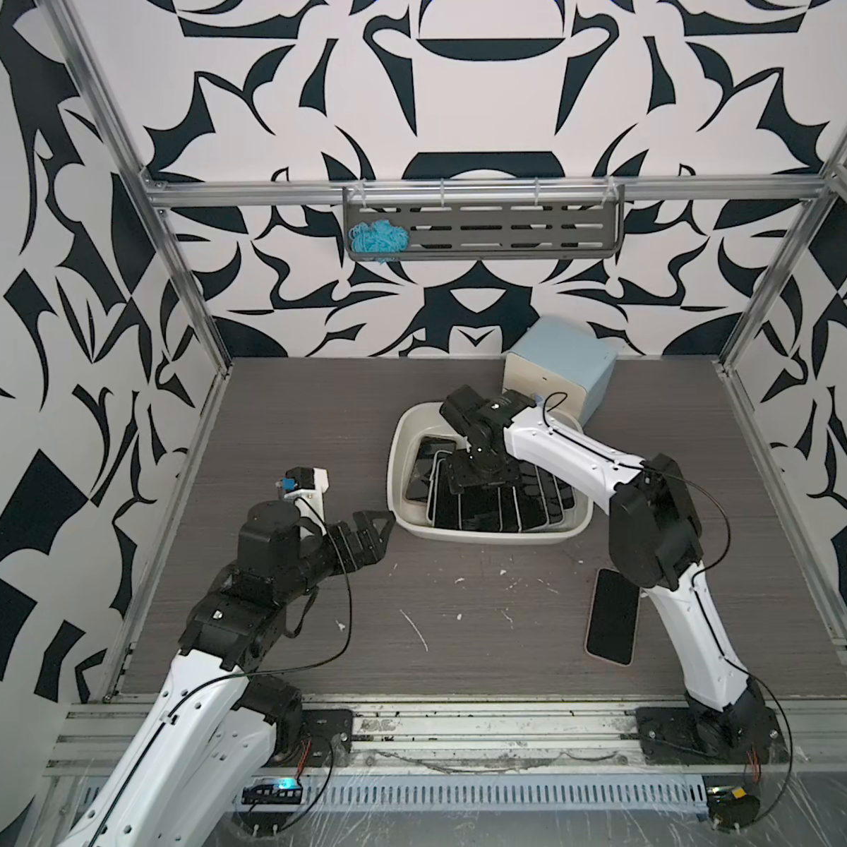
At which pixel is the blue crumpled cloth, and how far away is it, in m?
(380, 240), 0.922 m
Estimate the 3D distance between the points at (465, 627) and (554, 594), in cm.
15.7
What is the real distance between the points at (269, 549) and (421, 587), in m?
0.403
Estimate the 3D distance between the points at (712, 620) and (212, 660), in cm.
54.6
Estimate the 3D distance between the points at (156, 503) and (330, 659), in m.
0.654
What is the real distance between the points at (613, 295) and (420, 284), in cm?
41.3
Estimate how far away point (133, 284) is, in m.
0.947
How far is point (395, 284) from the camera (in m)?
1.116
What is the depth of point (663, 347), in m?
1.251
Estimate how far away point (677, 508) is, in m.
0.590
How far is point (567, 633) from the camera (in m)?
0.844
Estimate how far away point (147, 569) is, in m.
0.969
